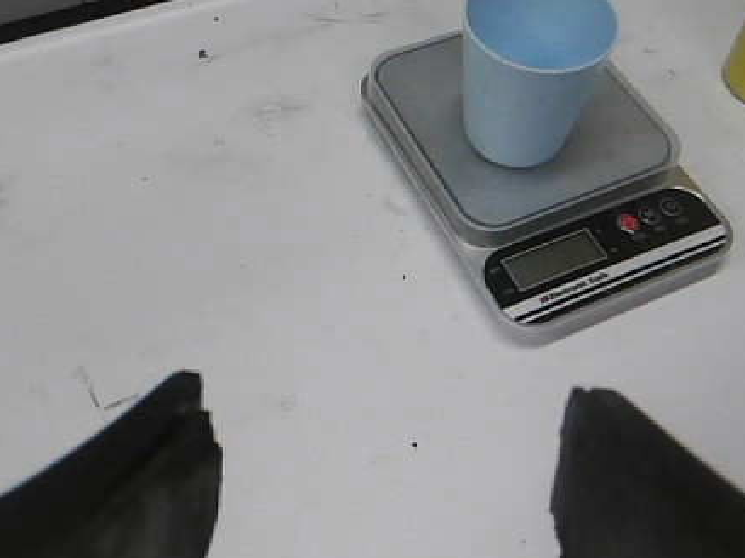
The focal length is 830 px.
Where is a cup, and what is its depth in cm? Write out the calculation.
Pixel: (541, 28)
Edges: (463, 68), (602, 68)
Span in the image = 602 - 463 = 139 px
True span ≈ 6.7 cm
Distance from the camera = focal length * true span / span in the image = 830 * 6.7 / 139 = 40.0 cm
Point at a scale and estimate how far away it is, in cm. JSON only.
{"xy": [579, 237], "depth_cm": 45.0}
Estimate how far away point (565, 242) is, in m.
0.447
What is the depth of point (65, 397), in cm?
40.4
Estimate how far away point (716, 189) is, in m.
0.505
